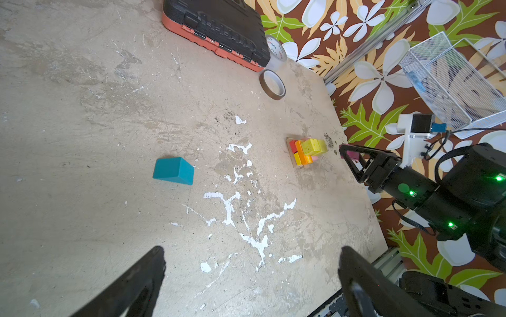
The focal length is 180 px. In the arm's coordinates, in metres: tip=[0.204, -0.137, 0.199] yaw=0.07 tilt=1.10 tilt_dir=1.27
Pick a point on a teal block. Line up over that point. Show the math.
Teal block: pixel (174, 169)
Spot straight below the gripper: (164, 262)
Error right in the image ~ -0.016 m (as if seen from straight overhead; perspective puts the point's pixel right of the landing spot)
Error up in the image ~ 0.109 m
Image right, in the arm's axes = (cos(yaw), sin(yaw)) = (cos(0.07), sin(0.07)) = (0.998, 0.070)
Image up, in the arm's axes = (-sin(yaw), cos(yaw)) = (-0.070, 0.998)
Move = error right * image right + error up * image up = -0.016 * (0.998, 0.070) + 0.109 * (-0.070, 0.998) = (-0.024, 0.108) m
Goal = tip + move = (0.204, -0.137) + (-0.024, 0.108) = (0.180, -0.029) m
Distance to move = sqrt((-0.024)**2 + 0.108**2) = 0.111 m
Lined up before the move (within 0.02 m)? 0.111 >= 0.02, so no
